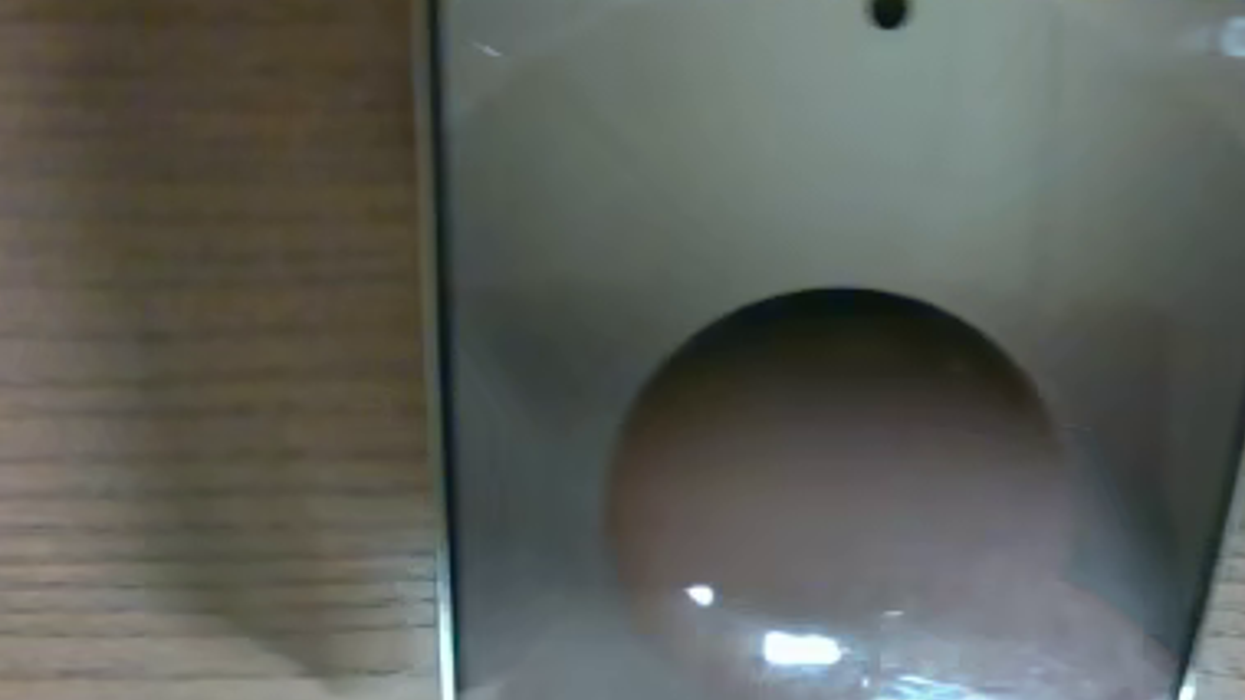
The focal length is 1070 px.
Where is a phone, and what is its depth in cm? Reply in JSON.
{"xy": [865, 188], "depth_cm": 9.4}
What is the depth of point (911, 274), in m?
0.097
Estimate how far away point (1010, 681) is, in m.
0.112
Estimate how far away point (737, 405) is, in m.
0.101
